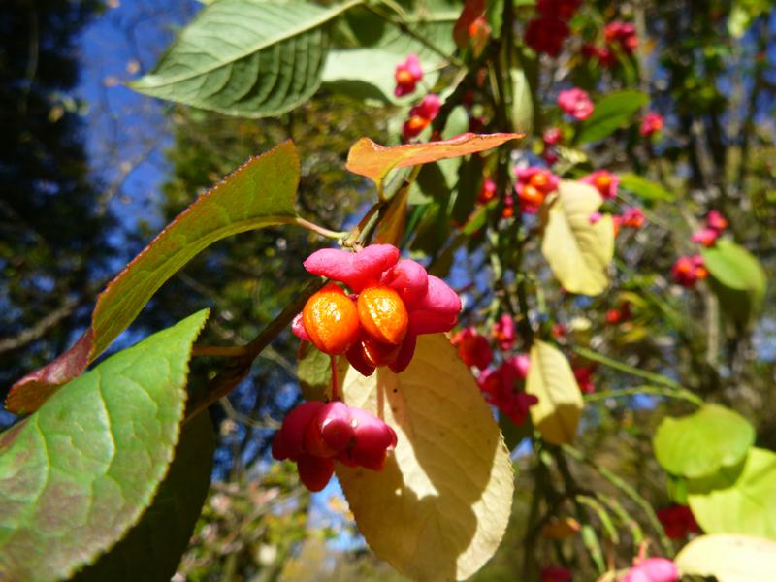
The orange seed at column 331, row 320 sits 10cm from the camera.
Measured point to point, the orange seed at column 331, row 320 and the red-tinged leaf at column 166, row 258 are 2cm apart.
